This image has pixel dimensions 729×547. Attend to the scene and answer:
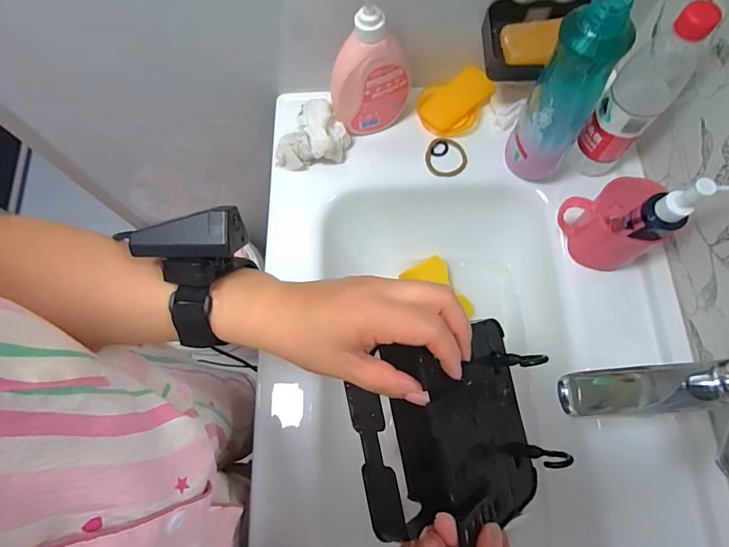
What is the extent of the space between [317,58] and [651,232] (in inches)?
21.00

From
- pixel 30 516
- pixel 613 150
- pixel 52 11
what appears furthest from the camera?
pixel 52 11

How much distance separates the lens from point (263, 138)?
2.655 feet

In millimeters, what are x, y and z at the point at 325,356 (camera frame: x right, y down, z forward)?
(-26, 54, 271)

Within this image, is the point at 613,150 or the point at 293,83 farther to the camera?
the point at 293,83

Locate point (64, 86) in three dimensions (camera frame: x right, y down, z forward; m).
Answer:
(-0.475, -0.296, 0.663)

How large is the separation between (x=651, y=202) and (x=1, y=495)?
55.3cm

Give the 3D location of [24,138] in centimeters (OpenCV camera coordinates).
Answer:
(-58.5, -23.3, 72.1)

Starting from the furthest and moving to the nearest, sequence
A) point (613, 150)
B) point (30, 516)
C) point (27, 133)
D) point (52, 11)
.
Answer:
point (27, 133) > point (52, 11) > point (613, 150) > point (30, 516)

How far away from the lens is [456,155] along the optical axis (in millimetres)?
598

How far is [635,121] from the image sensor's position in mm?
467

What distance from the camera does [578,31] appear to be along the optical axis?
1.265 ft

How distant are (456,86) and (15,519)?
63.6 centimetres

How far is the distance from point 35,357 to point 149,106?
0.625 meters

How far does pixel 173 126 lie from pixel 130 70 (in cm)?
11.4

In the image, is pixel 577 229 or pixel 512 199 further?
pixel 512 199

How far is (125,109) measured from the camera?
0.721 m

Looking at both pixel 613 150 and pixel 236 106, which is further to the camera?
pixel 236 106

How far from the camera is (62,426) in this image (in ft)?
0.769

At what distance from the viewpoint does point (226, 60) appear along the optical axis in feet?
2.205

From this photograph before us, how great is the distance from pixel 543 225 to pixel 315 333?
440mm

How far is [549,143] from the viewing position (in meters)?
0.492

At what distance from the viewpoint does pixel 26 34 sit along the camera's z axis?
0.588 m
